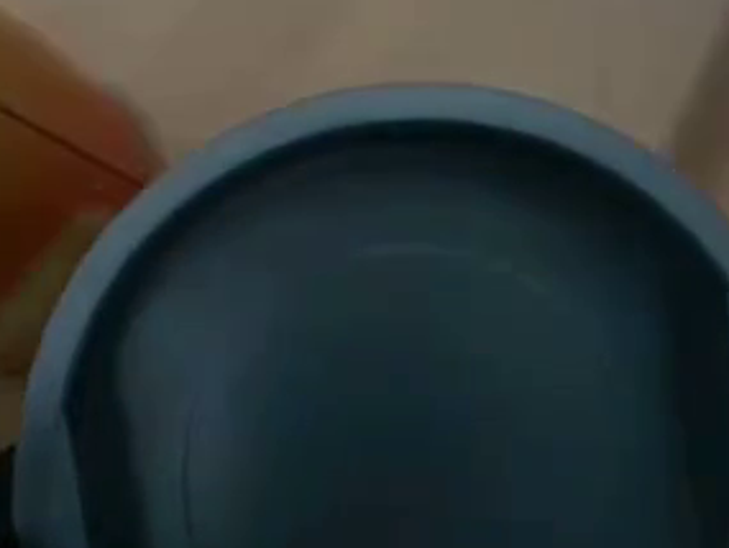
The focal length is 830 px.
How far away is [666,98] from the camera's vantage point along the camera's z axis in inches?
6.30

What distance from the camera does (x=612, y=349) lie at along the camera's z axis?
2.91 inches

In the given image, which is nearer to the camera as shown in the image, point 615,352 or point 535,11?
point 615,352

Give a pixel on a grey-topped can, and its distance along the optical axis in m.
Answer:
(423,411), 0.075 m

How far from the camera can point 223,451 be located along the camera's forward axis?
7.4 cm

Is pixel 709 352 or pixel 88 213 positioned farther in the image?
pixel 88 213

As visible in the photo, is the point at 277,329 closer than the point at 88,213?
Yes

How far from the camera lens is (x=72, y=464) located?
7.0cm

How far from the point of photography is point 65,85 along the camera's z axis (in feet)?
0.430

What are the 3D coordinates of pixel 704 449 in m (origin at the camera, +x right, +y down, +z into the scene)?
(0.029, 0.015, 0.073)

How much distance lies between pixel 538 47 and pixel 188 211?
0.111m

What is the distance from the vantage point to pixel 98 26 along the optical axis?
0.177 m

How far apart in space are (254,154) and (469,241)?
2.0 centimetres

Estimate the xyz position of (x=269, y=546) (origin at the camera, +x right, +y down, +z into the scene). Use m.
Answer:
(-0.009, 0.025, 0.074)

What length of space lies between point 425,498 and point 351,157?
0.031 m

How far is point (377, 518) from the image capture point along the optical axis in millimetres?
75

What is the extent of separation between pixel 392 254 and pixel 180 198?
0.76 inches

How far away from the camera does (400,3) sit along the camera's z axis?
16.8cm
